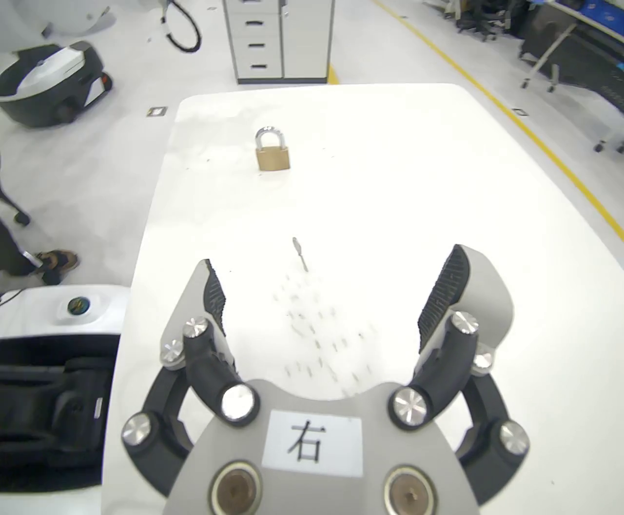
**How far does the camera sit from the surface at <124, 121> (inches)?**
67 inches.

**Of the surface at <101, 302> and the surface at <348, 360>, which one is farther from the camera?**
The surface at <101, 302>.

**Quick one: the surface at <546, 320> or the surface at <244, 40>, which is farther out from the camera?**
The surface at <244, 40>.

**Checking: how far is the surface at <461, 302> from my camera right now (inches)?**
3 inches.

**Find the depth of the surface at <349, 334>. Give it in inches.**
8 inches.

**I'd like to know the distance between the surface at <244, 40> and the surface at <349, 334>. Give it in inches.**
86 inches.

